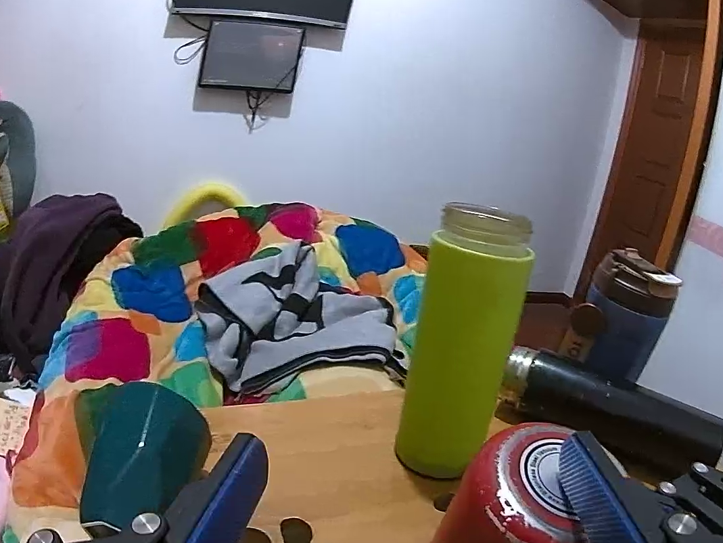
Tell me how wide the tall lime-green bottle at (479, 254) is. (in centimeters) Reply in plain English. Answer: The real width of the tall lime-green bottle at (479, 254) is roughly 5.8 cm.
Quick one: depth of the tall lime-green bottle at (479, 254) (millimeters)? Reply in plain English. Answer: Looking through the camera, the tall lime-green bottle at (479, 254) is about 218 mm away.
